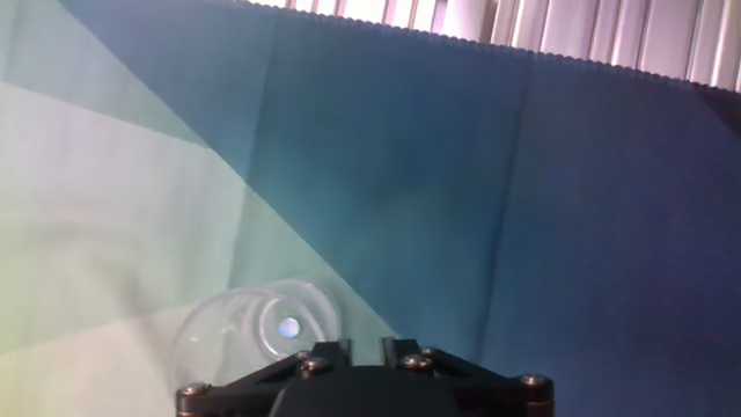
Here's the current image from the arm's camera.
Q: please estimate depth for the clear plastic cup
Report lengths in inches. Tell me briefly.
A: The clear plastic cup is at a depth of 16.1 inches.
